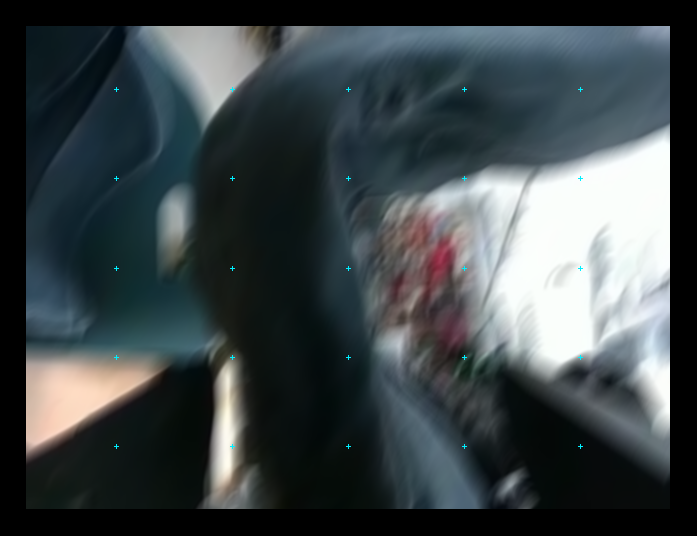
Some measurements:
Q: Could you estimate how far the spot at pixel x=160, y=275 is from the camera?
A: 38.5 cm.
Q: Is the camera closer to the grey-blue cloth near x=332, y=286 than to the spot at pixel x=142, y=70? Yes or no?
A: Yes.
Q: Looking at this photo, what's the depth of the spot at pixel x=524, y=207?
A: 512.8 cm.
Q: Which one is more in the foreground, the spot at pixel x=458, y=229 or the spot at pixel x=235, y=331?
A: The spot at pixel x=235, y=331.
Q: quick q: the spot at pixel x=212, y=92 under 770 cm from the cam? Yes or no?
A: Yes.
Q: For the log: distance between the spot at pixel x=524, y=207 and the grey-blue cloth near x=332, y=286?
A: 532.6 cm.
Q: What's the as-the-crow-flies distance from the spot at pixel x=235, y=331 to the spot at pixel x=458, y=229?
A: 522.2 cm.
